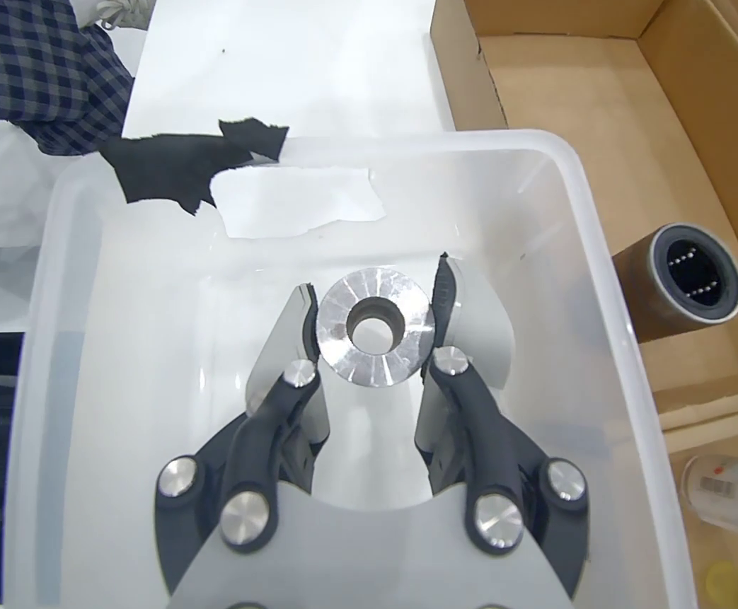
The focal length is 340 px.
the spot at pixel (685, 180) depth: 9.2 in
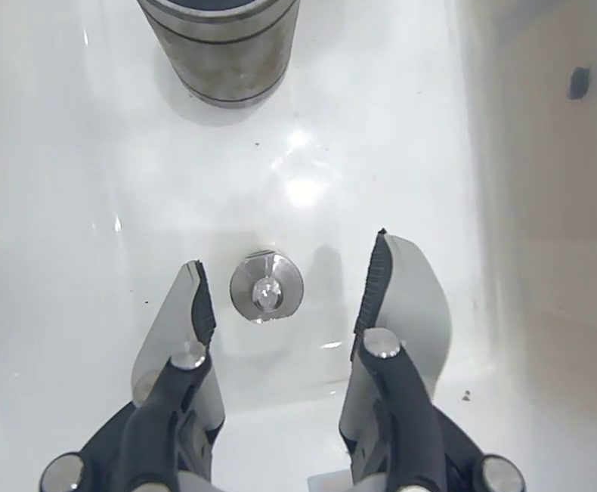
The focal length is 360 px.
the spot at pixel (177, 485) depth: 2.3 in
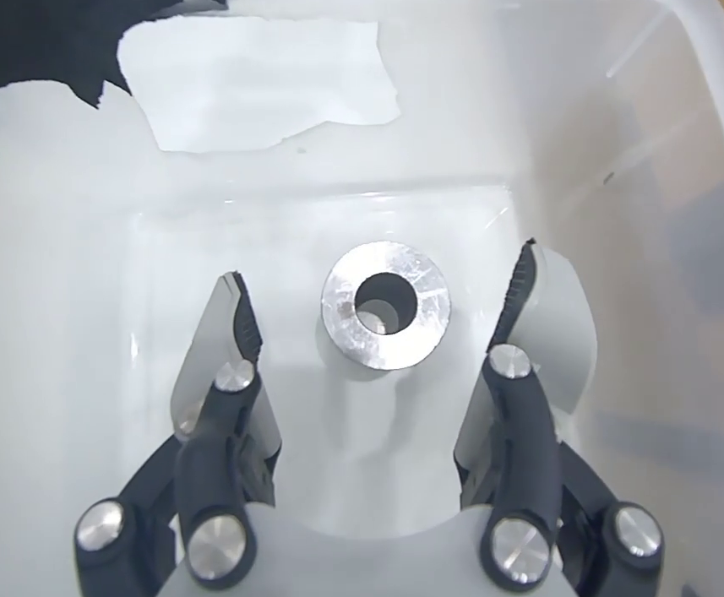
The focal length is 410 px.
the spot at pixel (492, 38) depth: 3.9 in
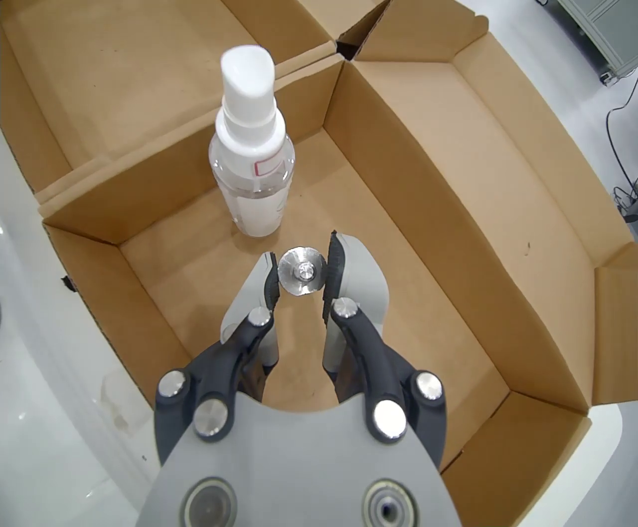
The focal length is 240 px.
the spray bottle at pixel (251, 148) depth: 3.5 in
